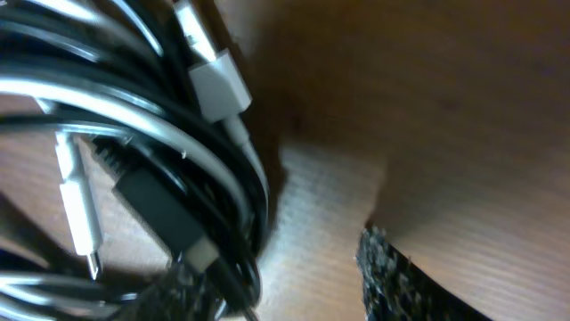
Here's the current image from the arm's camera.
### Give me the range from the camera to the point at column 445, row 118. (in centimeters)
7.6 centimeters

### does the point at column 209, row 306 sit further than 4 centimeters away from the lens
Yes

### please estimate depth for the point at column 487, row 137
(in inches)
3.1 inches

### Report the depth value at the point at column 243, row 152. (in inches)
3.0 inches

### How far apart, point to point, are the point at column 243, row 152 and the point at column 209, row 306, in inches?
1.9 inches

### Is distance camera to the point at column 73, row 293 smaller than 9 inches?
Yes

